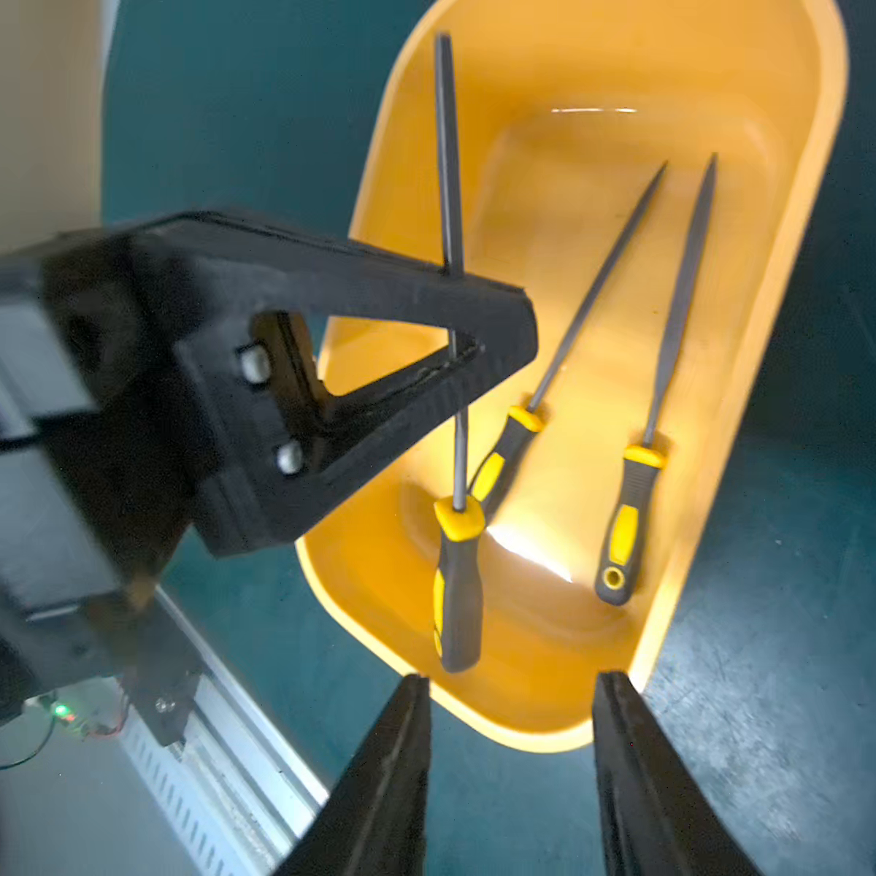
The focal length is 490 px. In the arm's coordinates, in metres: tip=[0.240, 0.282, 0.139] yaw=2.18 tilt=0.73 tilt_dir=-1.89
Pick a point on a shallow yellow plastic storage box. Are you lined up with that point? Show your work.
Shallow yellow plastic storage box: at (601, 89)
Spot straight below the gripper: (631, 594)
Offset right in the image ≈ -0.009 m
Offset up in the image ≈ 0.212 m
Image right, in the arm's axes = (cos(yaw), sin(yaw)) = (cos(2.18), sin(2.18)) = (-0.572, 0.820)
Image up, in the arm's axes = (-sin(yaw), cos(yaw)) = (-0.820, -0.572)
Move = offset right × image right + offset up × image up = -0.009 × (-0.572, 0.820) + 0.212 × (-0.820, -0.572) = (-0.169, -0.129) m
New position = tip + move = (0.240, 0.282) + (-0.169, -0.129) = (0.071, 0.153) m
Distance to move = √((-0.169)² + (-0.129)²) = 0.213 m
Lined up (within 0.02 m)? 0.213 ≥ 0.02, so no
